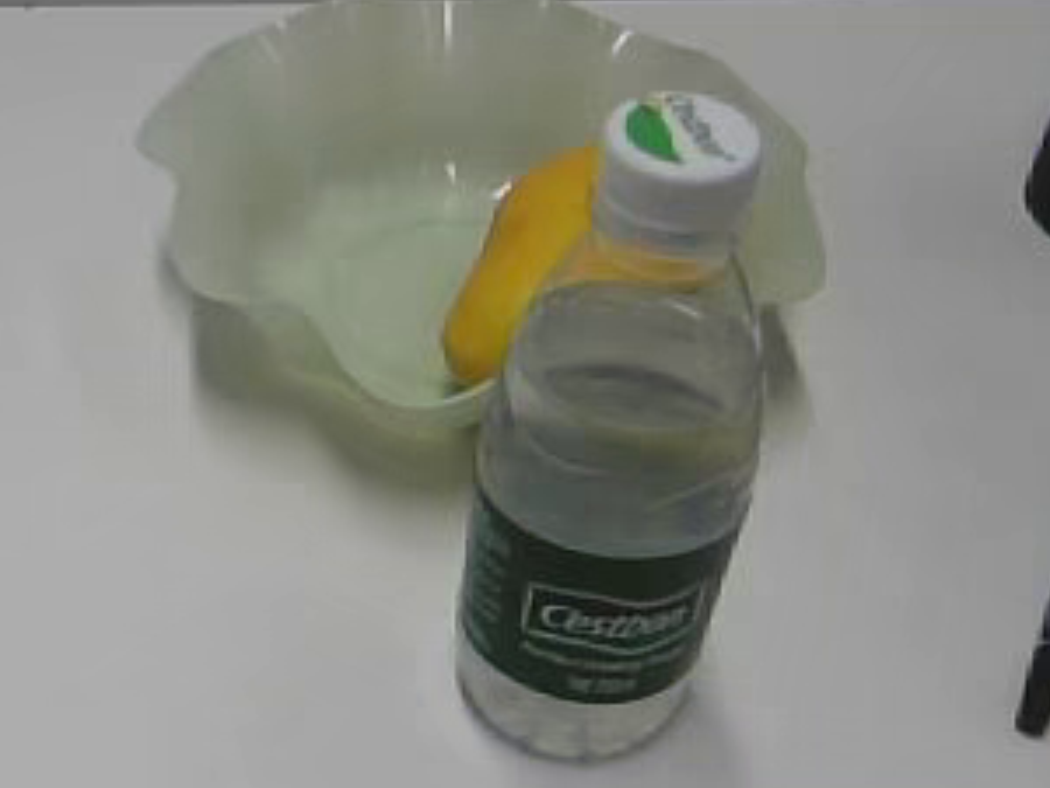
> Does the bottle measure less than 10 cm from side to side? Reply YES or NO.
YES
